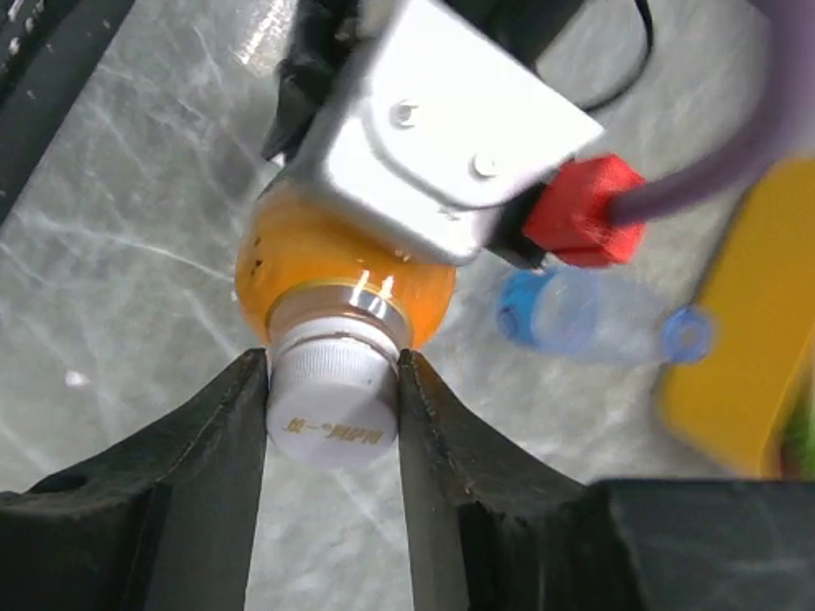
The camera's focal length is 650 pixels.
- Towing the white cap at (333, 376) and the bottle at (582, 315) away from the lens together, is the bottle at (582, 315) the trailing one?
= no
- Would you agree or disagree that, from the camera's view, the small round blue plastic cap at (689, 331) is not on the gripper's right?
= disagree
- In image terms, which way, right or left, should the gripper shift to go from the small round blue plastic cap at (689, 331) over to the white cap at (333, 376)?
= left
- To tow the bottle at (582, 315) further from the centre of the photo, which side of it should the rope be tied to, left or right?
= right
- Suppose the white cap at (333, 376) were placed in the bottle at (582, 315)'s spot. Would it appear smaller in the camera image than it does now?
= yes
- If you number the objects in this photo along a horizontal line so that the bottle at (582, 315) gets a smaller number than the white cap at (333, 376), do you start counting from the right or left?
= right
